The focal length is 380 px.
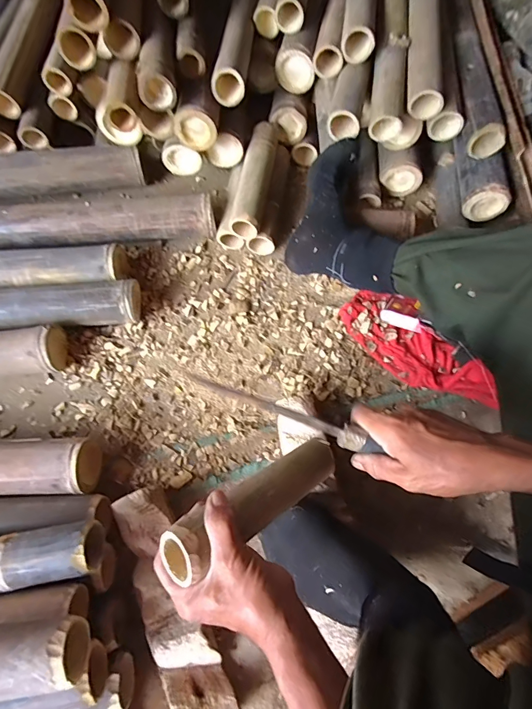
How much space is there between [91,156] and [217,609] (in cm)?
75.3

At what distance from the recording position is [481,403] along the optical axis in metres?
0.601

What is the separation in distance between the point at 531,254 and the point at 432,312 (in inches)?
5.15

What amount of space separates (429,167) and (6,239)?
81.7 centimetres

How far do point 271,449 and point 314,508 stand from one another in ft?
0.393

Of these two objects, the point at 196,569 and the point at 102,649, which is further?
the point at 102,649

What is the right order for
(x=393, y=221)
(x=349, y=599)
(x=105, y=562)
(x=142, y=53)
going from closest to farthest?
(x=349, y=599)
(x=105, y=562)
(x=142, y=53)
(x=393, y=221)

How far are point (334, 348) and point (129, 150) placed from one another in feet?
1.790

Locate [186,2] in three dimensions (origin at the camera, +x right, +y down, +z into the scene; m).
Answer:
(-0.129, -0.565, 0.604)

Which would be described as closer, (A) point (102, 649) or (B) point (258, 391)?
(A) point (102, 649)

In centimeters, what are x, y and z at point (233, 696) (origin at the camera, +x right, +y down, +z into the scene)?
(-3.9, 41.1, 45.1)

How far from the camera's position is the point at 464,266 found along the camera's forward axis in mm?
509

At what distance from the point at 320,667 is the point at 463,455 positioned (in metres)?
0.215

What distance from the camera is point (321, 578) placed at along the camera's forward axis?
1.457ft

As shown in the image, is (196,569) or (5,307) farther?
(5,307)

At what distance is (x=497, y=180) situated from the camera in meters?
0.630

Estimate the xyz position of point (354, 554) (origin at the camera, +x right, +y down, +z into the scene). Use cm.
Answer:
(10.7, 24.1, 45.3)

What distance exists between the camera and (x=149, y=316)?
667 mm

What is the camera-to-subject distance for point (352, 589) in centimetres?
43.1

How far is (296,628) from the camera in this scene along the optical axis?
319mm

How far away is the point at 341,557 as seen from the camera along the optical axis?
1.474ft

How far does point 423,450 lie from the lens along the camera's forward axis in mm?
347

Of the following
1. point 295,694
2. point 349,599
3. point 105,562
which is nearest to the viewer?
point 295,694
